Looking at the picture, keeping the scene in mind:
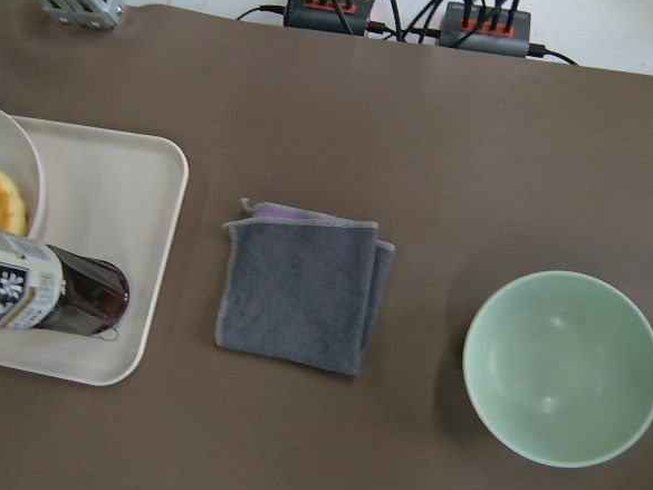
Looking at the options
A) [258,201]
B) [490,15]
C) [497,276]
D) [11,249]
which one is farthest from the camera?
[490,15]

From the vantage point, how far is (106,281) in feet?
1.399

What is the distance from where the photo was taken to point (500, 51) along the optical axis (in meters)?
0.510

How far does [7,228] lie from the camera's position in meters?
0.440

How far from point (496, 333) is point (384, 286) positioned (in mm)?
96

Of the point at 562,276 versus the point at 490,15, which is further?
the point at 490,15

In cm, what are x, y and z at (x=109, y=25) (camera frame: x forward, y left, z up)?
(49.7, 20.7, 21.1)

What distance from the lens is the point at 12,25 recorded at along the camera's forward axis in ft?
1.697

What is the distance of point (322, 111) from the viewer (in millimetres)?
469

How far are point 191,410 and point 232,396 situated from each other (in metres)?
0.036

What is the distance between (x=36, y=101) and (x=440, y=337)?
43.5cm

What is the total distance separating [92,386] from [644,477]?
17.60 inches

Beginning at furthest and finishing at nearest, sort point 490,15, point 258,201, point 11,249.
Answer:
point 490,15 > point 258,201 > point 11,249

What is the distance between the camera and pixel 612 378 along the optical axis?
1.277 ft

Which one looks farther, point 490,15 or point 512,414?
point 490,15

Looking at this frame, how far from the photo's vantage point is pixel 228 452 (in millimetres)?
420

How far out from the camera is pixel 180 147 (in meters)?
0.473

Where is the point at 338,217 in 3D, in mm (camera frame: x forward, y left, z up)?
(449, -11, 24)

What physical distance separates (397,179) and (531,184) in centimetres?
11.4

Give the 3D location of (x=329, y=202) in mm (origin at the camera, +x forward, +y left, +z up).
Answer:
(452, -3, 37)

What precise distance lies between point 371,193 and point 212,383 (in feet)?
0.686

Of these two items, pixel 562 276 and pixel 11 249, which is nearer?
pixel 11 249

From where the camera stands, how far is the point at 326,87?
47.3 centimetres
